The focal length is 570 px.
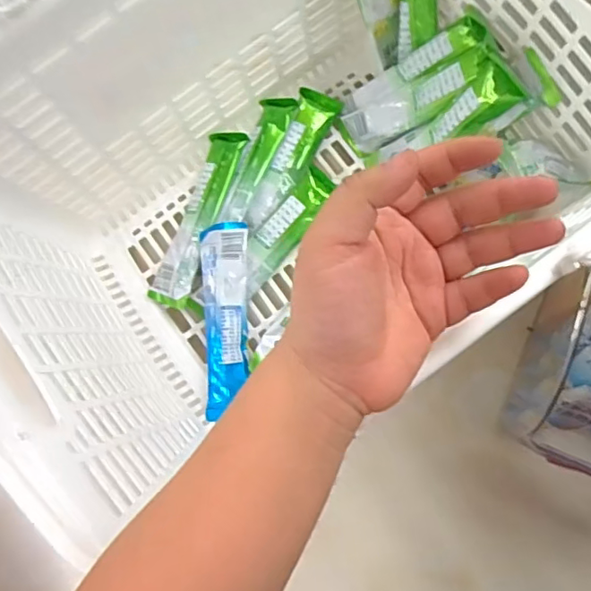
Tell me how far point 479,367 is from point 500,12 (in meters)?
0.29

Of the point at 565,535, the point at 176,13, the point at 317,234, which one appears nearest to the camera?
the point at 317,234

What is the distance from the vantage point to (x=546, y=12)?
379mm

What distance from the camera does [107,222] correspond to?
0.53m

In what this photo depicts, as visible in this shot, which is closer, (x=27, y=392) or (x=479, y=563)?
(x=27, y=392)

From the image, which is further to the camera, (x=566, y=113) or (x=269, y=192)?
(x=269, y=192)

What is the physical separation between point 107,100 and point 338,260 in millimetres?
278

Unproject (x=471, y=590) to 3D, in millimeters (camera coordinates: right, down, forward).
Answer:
(147, 246, 472)

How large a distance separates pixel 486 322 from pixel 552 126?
0.22 metres

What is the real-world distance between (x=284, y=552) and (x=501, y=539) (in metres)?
0.31

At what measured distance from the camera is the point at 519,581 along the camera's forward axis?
1.543 ft

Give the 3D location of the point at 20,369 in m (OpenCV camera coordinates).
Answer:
(-0.160, 0.043, 0.328)

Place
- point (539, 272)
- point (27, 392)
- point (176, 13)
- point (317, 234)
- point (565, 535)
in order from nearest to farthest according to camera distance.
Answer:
1. point (317, 234)
2. point (539, 272)
3. point (27, 392)
4. point (176, 13)
5. point (565, 535)

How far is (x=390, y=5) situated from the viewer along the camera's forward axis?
451 millimetres

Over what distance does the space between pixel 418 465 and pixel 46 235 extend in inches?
14.62

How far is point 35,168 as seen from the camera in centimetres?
42.3

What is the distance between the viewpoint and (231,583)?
227 mm

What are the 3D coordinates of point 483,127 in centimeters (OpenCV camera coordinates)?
(14.6, -13.0, 43.8)

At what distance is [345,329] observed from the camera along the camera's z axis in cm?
22.1

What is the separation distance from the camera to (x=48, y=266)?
0.44m

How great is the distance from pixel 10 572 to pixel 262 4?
20.46 inches

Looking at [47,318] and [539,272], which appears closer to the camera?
[539,272]

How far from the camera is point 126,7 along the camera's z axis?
362 mm
